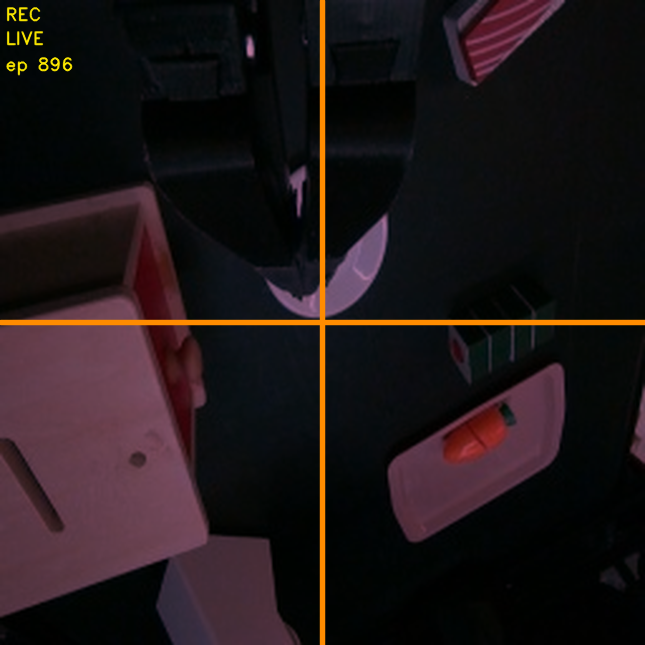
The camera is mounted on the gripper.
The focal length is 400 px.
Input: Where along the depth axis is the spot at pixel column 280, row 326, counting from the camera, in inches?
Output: About 12 inches.
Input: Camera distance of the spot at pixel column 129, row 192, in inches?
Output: About 9 inches.
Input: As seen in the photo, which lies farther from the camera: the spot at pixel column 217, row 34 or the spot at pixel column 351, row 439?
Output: The spot at pixel column 351, row 439.
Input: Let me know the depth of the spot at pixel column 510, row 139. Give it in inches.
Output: About 12 inches.
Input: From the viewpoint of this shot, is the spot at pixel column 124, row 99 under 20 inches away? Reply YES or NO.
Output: YES.
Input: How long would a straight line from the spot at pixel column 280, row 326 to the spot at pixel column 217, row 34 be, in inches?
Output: About 10 inches.
